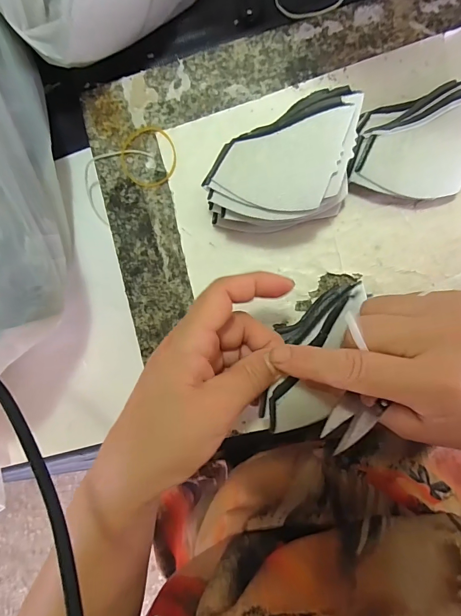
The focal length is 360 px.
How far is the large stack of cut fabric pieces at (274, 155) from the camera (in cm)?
25.6
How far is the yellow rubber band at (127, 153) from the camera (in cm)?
28.8
